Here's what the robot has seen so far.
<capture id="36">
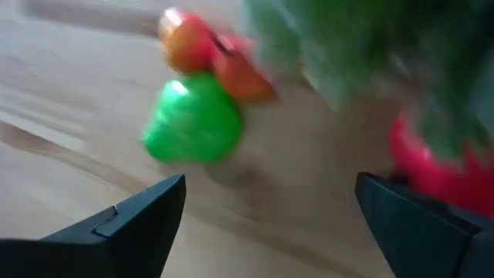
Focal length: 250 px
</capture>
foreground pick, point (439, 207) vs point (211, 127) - Point (439, 207).
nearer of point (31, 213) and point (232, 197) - Point (232, 197).
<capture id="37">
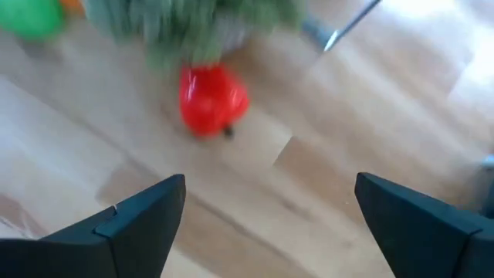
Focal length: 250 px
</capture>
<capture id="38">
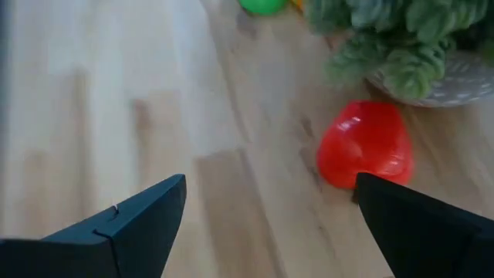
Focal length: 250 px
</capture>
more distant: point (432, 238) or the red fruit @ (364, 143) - The red fruit @ (364, 143).
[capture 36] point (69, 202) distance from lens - 6.9 inches.
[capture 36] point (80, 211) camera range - 6.8 inches.
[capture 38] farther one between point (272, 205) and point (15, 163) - Point (15, 163).
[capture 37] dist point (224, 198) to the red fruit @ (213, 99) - 3.2 inches.
